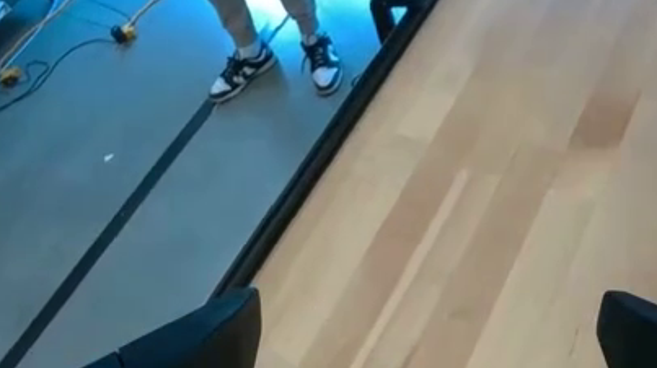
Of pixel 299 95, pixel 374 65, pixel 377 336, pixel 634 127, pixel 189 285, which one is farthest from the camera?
pixel 299 95

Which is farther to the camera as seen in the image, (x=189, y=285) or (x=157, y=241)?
(x=157, y=241)

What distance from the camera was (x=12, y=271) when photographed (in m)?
1.999

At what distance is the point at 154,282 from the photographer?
175.1cm

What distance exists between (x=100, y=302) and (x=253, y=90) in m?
0.952

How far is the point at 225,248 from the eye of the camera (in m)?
1.731

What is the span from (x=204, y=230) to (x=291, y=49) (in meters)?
0.851

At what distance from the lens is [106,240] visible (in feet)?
6.331

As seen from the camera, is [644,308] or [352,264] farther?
[352,264]

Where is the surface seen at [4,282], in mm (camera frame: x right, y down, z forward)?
(-1161, 359, 1981)

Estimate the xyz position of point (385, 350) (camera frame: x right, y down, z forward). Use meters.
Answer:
(0.052, 0.153, 0.470)

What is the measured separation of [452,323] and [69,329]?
5.374ft

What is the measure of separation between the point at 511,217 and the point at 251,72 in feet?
5.828

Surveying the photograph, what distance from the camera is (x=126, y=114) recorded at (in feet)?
7.608

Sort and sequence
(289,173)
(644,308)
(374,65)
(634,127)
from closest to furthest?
(644,308), (634,127), (374,65), (289,173)

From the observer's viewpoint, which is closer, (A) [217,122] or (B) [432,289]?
(B) [432,289]

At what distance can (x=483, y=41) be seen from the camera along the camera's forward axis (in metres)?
0.661

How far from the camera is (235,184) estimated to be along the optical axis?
1.875m

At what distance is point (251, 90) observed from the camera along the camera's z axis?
2.142 m

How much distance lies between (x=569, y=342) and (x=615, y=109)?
26.4 centimetres

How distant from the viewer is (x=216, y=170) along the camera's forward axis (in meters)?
1.951

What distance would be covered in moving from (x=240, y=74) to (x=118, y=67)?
0.729 m

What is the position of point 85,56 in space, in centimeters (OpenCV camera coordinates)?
(-114.8, -60.1, 268.6)
